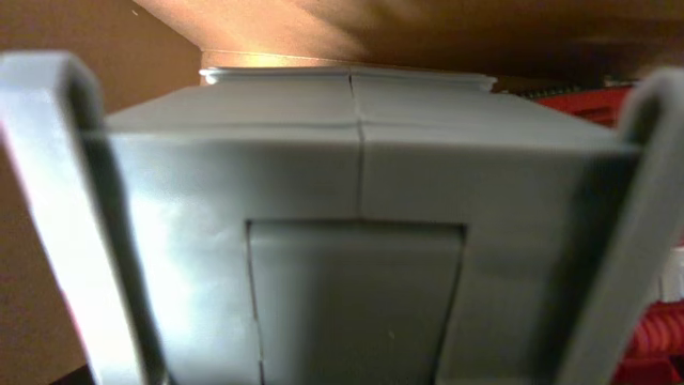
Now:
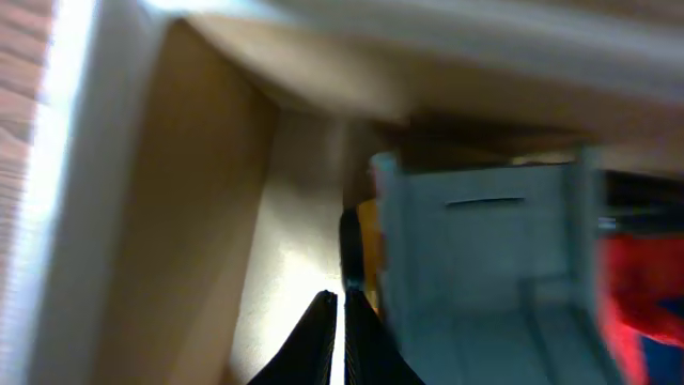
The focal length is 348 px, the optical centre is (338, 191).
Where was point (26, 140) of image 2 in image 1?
out of view
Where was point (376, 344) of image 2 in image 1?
on the gripper
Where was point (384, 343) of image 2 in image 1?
on the gripper
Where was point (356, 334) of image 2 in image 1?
on the gripper
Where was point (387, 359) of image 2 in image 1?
on the gripper
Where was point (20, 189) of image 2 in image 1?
out of view
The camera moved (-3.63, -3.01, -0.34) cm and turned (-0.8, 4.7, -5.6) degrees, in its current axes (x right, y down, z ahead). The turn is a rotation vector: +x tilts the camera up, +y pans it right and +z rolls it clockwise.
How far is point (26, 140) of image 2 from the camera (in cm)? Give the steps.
Same point in image 1: out of view, so can't triangulate
Estimated depth ≈ 14.1 cm
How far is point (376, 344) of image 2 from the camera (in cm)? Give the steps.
Same point in image 1: it moves with the camera, so can't triangulate
Estimated depth ≈ 6.6 cm
